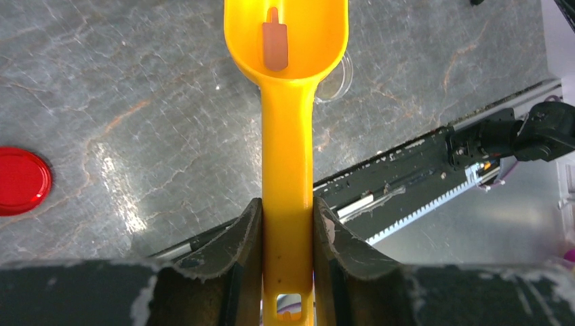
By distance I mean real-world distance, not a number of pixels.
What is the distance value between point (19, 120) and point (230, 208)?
0.751 feet

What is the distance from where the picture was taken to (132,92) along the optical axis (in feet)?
1.043

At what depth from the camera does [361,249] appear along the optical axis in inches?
3.20

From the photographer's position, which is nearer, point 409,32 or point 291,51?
point 291,51

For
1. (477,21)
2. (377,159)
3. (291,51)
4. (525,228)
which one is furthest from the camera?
(525,228)

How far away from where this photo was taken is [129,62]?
1.032 ft

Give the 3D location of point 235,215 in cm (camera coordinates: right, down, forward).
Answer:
(-7.3, 6.6, 37.7)

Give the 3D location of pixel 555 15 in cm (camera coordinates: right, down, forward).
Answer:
(57.2, -32.2, 63.3)

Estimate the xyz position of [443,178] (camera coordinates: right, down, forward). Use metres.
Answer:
(0.276, 0.026, 0.531)

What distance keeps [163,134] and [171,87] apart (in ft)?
0.176

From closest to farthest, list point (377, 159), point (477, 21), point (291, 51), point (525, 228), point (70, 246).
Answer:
point (291, 51) → point (70, 246) → point (377, 159) → point (477, 21) → point (525, 228)

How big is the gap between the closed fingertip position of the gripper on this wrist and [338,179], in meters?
0.297

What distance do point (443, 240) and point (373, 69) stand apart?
1.122 ft

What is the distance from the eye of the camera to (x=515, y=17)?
1.940 feet

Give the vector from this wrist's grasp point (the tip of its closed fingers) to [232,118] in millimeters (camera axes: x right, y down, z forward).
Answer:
(-73, -75, 217)

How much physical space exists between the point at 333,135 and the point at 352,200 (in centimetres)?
10.6

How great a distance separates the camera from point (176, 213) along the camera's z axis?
346mm

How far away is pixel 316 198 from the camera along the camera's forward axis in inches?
5.35

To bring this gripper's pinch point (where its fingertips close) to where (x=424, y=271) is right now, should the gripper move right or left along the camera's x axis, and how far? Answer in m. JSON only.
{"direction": "right", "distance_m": 0.017}

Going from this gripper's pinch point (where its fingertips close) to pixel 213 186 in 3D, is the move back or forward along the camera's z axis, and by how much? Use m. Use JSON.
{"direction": "forward", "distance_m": 0.213}

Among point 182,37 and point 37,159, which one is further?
point 182,37

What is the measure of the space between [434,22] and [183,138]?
454 millimetres

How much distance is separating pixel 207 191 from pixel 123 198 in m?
0.092

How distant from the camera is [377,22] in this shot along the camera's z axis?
1.467 feet

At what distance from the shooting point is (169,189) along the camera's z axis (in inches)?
13.45

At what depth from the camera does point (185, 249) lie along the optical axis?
1.161ft

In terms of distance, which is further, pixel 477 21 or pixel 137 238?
pixel 477 21
